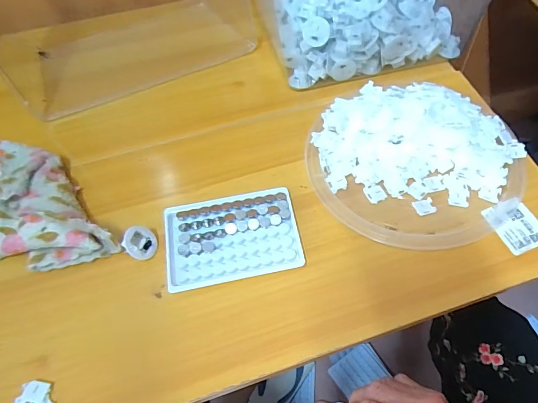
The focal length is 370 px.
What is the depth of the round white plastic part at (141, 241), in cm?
35.6
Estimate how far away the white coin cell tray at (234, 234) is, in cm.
37.0
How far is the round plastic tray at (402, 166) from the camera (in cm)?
41.0
